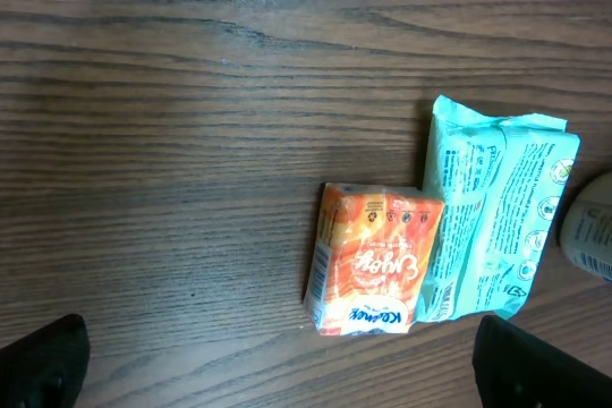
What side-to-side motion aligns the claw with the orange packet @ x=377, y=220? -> 4.7 centimeters to the right, more or less.
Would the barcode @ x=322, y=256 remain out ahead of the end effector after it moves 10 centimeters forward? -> no
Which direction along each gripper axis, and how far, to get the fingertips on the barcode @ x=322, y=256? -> Move the gripper 2.3 centimeters to the right, 2.9 centimeters down and 7.9 centimeters forward.
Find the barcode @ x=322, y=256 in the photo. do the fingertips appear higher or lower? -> The fingertips are lower in the photo.
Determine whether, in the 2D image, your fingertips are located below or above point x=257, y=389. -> The fingertips appear above point x=257, y=389 in the 2D image.
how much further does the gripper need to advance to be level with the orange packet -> About 7.6 centimeters.
